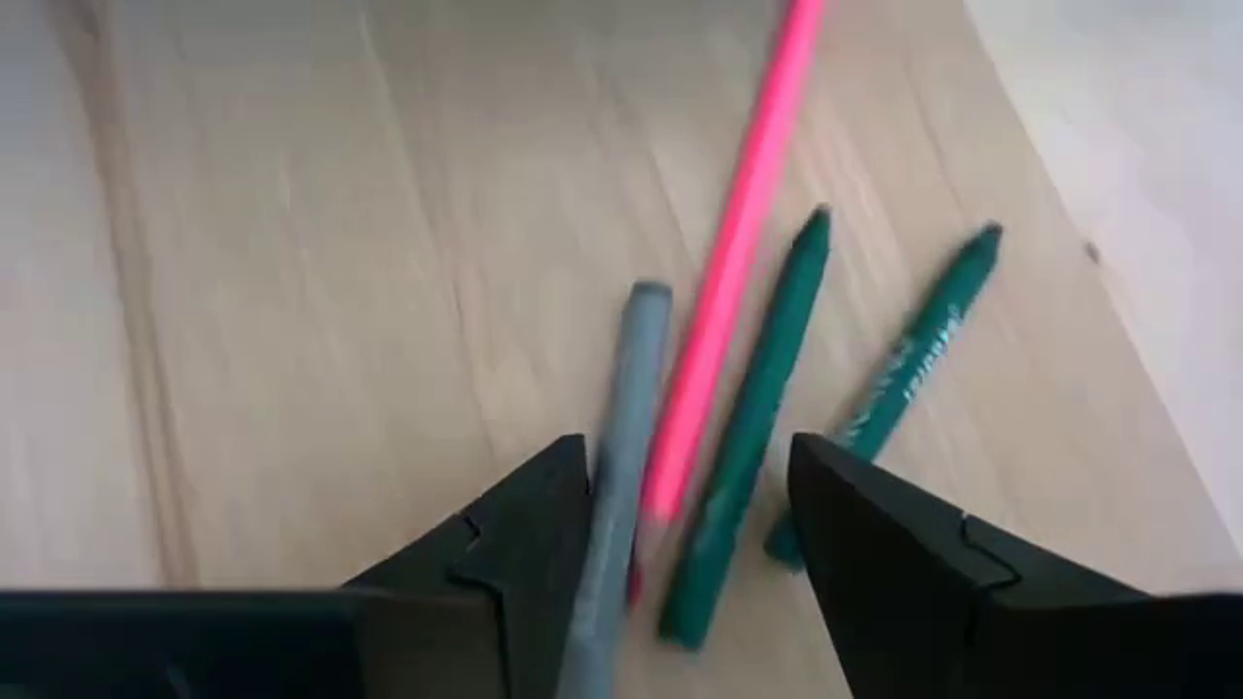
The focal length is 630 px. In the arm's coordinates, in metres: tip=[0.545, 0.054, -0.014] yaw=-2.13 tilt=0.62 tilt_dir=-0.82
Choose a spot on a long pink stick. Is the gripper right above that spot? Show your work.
Long pink stick: pixel (729, 255)
Spot straight below the gripper: (686, 461)
Gap right in the picture: about 0.004 m
Gap up in the picture: about 0.035 m
Picture right, in the arm's axes = (cos(yaw), sin(yaw)) = (cos(-2.13), sin(-2.13)) = (-0.531, -0.848)
Picture up, in the arm's axes = (-sin(yaw), cos(yaw)) = (0.848, -0.531)
Move = gap right * picture right + gap up * picture up = 0.004 * (-0.531, -0.848) + 0.035 * (0.848, -0.531) = (0.028, -0.022) m
Target = tip + move = (0.545, 0.054) + (0.028, -0.022) = (0.573, 0.032) m
Length of the move = sqrt(0.028^2 + (-0.022)^2) = 0.036 m
Lined up (within 0.02 m)? 0.036 >= 0.02, so no
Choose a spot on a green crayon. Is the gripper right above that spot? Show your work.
Green crayon: pixel (748, 457)
Spot straight below the gripper: (686, 461)
Gap right in the picture: about 0.007 m
Gap up in the picture: about 0.001 m
Picture right, in the arm's axes = (cos(yaw), sin(yaw)) = (cos(-2.13), sin(-2.13)) = (-0.531, -0.848)
Picture up, in the arm's axes = (-sin(yaw), cos(yaw)) = (0.848, -0.531)
Move = gap right * picture right + gap up * picture up = 0.007 * (-0.531, -0.848) + 0.001 * (0.848, -0.531) = (-0.003, -0.006) m
Target = tip + move = (0.545, 0.054) + (-0.003, -0.006) = (0.542, 0.048) m
Length of the move = sqrt((-0.003)^2 + (-0.006)^2) = 0.007 m
Lined up (within 0.02 m)? 0.007 < 0.02, so yes
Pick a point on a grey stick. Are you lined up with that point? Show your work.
Grey stick: pixel (618, 457)
Spot straight below the gripper: (686, 461)
Gap right in the picture: about -0.014 m
Gap up in the picture: about 0.000 m
Picture right, in the arm's axes = (cos(yaw), sin(yaw)) = (cos(-2.13), sin(-2.13)) = (-0.531, -0.848)
Picture up, in the arm's axes = (-sin(yaw), cos(yaw)) = (0.848, -0.531)
Move = gap right * picture right + gap up * picture up = -0.014 * (-0.531, -0.848) + 0.000 * (0.848, -0.531) = (0.007, 0.012) m
Target = tip + move = (0.545, 0.054) + (0.007, 0.012) = (0.552, 0.066) m
Length of the move = sqrt(0.007^2 + 0.012^2) = 0.014 m
Lined up (within 0.02 m)? 0.014 < 0.02, so yes
